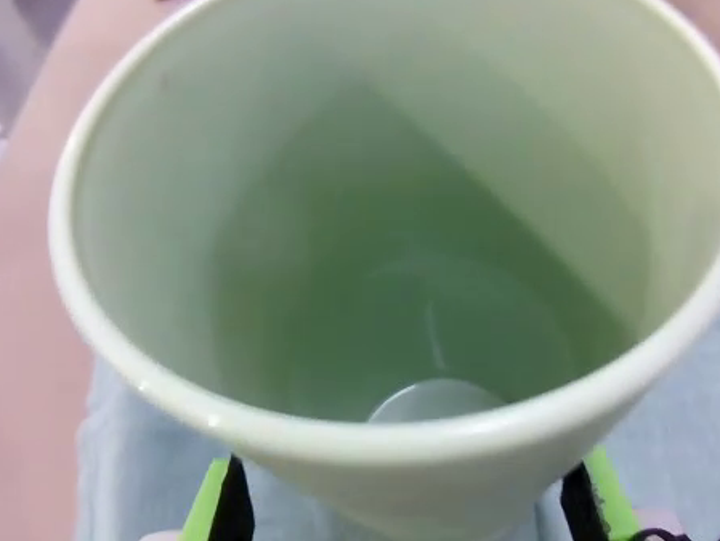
the cup at (411, 203) z distance from camera (mm) = 130
camera range to point (521, 37) (mm) = 97
point (50, 435) distance from lens (mm) = 225
greater camera distance (point (180, 26), point (178, 527)) = point (178, 527)
Euclidean distance point (614, 268) to point (180, 26) (mm) = 92
point (156, 516) distance to camera (mm) = 187
point (422, 124) observed depth (mm) = 116
point (614, 268) camera range (mm) = 107
